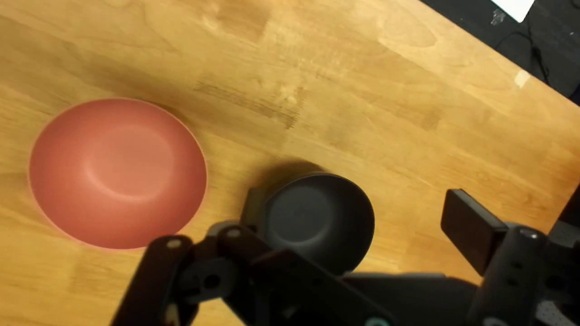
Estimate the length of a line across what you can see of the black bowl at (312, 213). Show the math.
True span ~ 15.4 cm
Edges: (270, 195), (371, 240)
Apparent span = sqrt((371 - 270)**2 + (240 - 195)**2) = 111 px
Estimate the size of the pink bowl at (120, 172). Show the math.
True span ~ 16.6 cm
Edges: (117, 98), (117, 249)
Apparent span = 249 - 98 = 151 px
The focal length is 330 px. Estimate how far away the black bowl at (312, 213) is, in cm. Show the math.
Distance = focal length * true span / apparent span = 330 * 15.4 / 111 = 45.8 cm
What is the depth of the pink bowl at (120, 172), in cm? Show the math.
Distance = focal length * true span / apparent span = 330 * 16.6 / 151 = 36.3 cm
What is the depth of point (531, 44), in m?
1.428
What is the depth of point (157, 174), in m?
0.415
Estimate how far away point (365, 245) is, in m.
0.466
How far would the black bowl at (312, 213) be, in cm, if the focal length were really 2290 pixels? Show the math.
Distance = focal length * true span / apparent span = 2290 * 15.4 / 111 = 317.7 cm
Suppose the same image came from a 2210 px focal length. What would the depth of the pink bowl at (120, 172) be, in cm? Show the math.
Distance = focal length * true span / apparent span = 2210 * 16.6 / 151 = 243.0 cm
